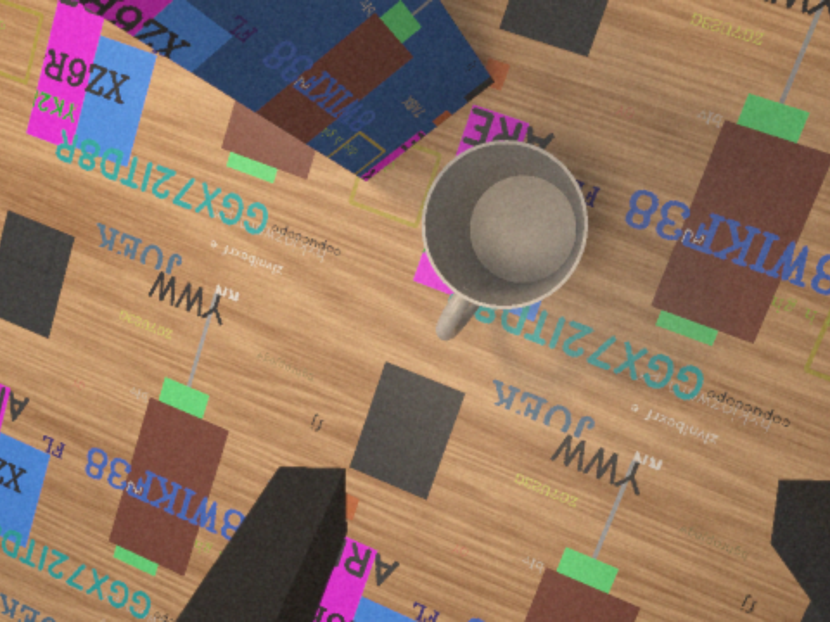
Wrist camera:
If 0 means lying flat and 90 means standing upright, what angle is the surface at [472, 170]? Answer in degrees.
About 85°.
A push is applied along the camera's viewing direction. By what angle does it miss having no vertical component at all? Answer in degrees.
About 74°.
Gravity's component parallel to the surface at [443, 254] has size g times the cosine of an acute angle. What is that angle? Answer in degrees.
About 5°.
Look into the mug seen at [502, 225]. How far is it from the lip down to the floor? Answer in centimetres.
About 8.2 centimetres.
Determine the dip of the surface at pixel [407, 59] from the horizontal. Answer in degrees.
About 76°.
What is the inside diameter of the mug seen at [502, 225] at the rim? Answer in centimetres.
About 7.7 centimetres.
